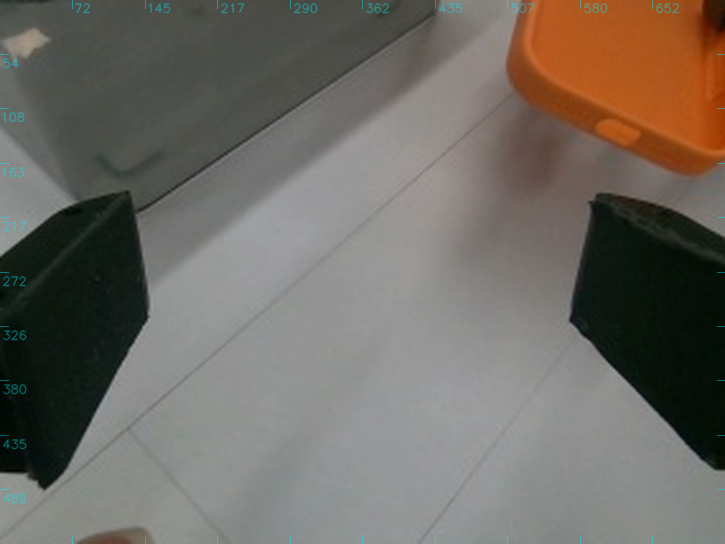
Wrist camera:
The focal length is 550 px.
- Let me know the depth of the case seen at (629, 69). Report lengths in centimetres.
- 19.3 cm
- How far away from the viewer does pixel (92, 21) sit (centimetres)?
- 14.2 cm
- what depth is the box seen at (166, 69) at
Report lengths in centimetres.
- 17.5 cm
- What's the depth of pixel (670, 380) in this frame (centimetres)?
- 8.3 cm
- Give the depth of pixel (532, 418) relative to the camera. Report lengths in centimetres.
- 20.2 cm
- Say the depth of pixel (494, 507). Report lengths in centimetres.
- 18.4 cm
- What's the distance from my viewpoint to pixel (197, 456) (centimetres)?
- 17.7 cm
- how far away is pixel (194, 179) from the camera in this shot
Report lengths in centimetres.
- 23.0 cm
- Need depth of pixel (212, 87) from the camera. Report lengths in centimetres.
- 20.1 cm
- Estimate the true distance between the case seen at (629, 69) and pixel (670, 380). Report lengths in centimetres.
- 14.5 cm
